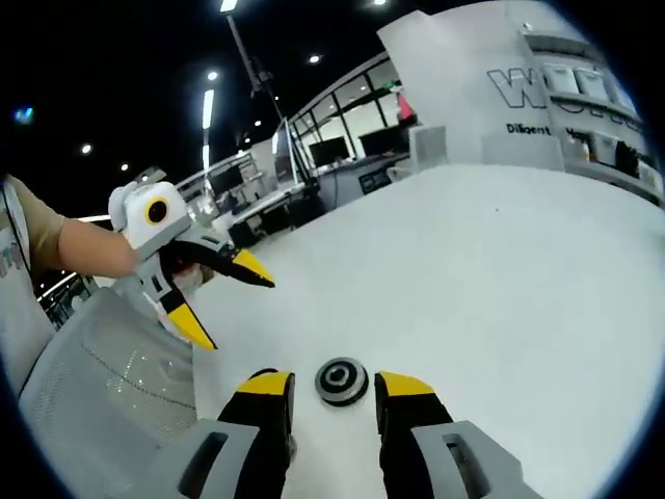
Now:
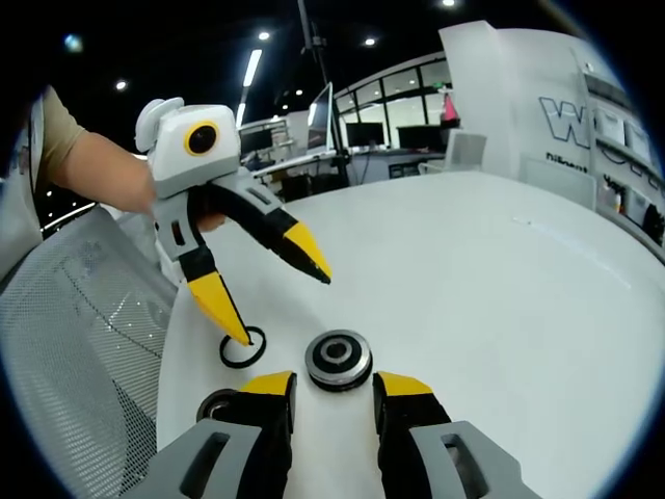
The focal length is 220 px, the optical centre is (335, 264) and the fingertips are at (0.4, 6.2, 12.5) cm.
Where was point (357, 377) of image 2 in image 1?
[357, 391]
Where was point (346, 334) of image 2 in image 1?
[343, 360]
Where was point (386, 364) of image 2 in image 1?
[384, 366]
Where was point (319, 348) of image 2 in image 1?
[324, 375]
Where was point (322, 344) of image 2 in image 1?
[326, 372]
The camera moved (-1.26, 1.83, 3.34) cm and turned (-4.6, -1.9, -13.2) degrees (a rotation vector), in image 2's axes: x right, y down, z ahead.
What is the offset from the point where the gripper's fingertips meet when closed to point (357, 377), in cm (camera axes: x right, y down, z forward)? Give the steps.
In image 1: (357, 391)
Lens distortion: too large to triangulate
Depth: about 11.9 cm
Right of the camera: about 1.3 cm
Down from the camera: about 6.8 cm
From the fingertips = (right, down, depth) - fingertips = (1.3, 6.8, 11.9) - (0.4, 6.2, 12.5) = (0.9, 0.6, -0.6) cm
Between the fingers? yes
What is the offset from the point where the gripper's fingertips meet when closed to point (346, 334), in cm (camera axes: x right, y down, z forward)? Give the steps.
In image 1: (343, 360)
Lens distortion: too large to triangulate
Depth: about 14.4 cm
Right of the camera = (x - centre x) * depth / focal length = (346 - 335) * 14.4 / 220 = 0.7 cm
Down from the camera = (y - centre y) * depth / focal length = (334 - 264) * 14.4 / 220 = 4.6 cm
From the fingertips = (right, down, depth) - fingertips = (0.7, 4.6, 14.4) - (0.4, 6.2, 12.5) = (0.3, -1.6, 1.9) cm
Between the fingers? no
